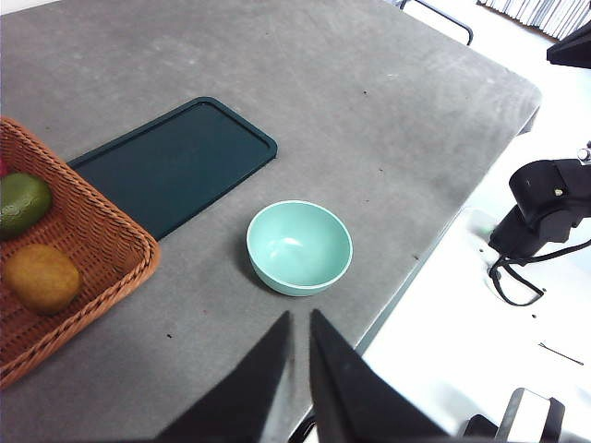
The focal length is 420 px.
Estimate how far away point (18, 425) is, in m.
0.357
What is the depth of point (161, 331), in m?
0.431
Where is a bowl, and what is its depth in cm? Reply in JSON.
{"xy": [298, 244], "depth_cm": 51.9}
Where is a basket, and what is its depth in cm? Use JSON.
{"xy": [114, 254], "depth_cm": 44.5}
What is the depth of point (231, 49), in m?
0.771
